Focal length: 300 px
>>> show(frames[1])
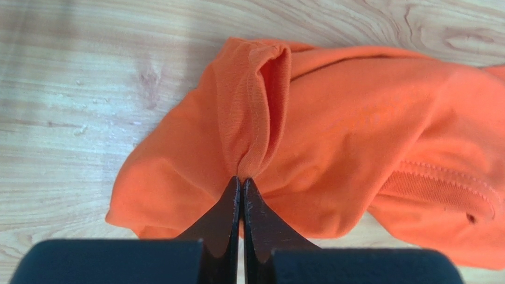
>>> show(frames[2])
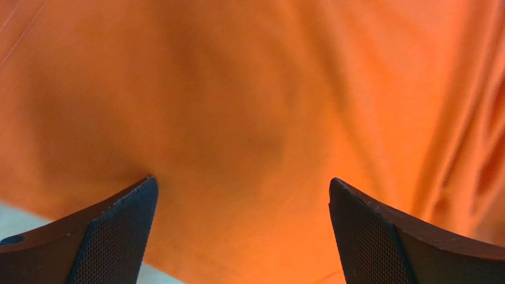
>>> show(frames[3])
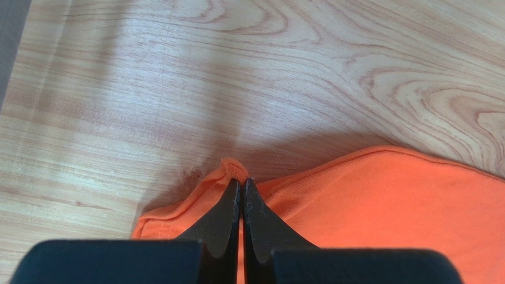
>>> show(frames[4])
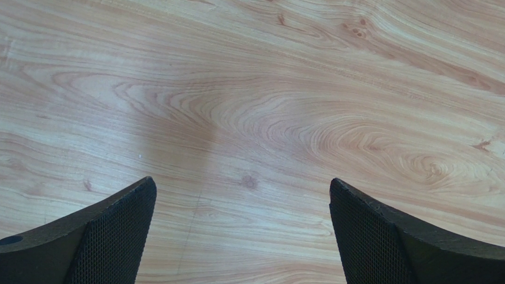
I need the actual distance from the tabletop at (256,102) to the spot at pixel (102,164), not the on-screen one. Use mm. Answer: 136 mm
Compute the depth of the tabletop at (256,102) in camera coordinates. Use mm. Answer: 261 mm
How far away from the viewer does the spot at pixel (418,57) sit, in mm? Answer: 297 mm
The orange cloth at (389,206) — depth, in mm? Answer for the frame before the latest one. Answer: 200 mm
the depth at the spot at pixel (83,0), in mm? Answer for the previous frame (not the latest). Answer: 131 mm
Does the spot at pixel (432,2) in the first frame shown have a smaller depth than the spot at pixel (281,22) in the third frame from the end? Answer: no
